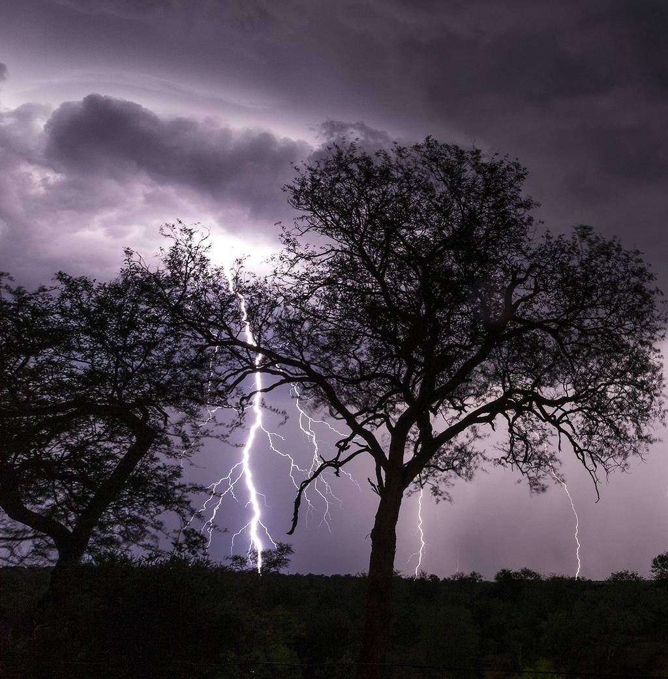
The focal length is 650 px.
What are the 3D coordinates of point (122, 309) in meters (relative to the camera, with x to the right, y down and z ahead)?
(-4.11, -0.59, 12.64)

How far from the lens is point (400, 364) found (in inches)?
533

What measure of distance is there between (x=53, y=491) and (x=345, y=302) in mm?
6493

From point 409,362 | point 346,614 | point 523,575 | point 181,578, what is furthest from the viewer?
point 523,575

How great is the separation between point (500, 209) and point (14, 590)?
1136cm

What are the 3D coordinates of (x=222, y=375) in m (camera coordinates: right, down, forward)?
(-2.34, 0.74, 13.57)

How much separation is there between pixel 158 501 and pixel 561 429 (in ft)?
26.9

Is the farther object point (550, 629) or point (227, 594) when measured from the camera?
point (550, 629)

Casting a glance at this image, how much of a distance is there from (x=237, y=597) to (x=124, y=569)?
5.43 feet

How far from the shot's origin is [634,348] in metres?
13.1

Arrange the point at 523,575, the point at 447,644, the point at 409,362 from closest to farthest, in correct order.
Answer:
the point at 409,362, the point at 447,644, the point at 523,575

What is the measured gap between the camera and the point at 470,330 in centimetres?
1307

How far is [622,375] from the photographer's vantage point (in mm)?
13156

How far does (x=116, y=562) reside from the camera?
9461 millimetres

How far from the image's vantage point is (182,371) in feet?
42.3

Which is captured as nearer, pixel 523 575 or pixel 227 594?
pixel 227 594

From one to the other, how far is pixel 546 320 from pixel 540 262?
3.86 feet

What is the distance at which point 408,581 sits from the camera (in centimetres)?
3522

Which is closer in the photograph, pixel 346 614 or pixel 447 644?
pixel 447 644

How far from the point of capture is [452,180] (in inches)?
520

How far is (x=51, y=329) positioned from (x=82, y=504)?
3243 mm

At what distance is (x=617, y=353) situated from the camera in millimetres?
13102

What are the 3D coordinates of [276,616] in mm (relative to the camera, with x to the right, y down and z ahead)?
(-885, 4253, 9945)
